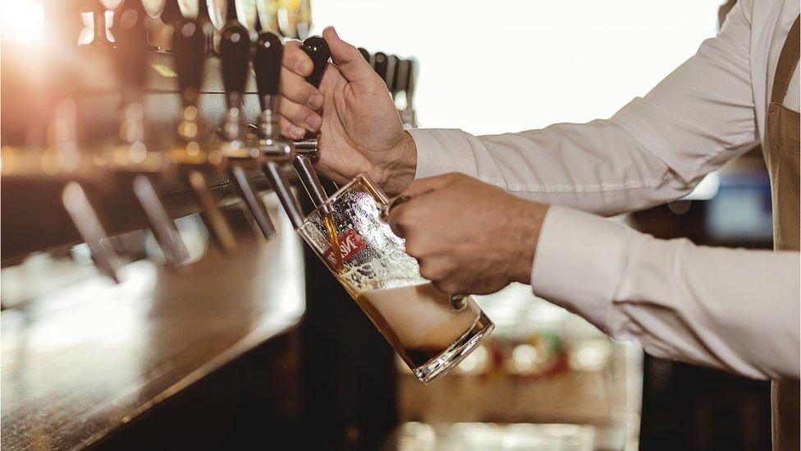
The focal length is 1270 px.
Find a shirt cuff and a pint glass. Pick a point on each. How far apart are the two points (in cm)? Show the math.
Shirt cuff: pixel (580, 263), depth ≈ 95.8 cm
Pint glass: pixel (393, 283), depth ≈ 100.1 cm
Difference in the image plane ≈ 14.3 cm
Depth difference = 100.1 − 95.8 = 4.3 cm
Straight-line distance = √(difference in the image plane² + depth difference²) = √(14.3² + 4.3²) = 14.9 cm
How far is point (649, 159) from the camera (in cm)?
131.9
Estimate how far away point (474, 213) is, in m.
0.950
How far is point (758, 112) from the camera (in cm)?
129.8
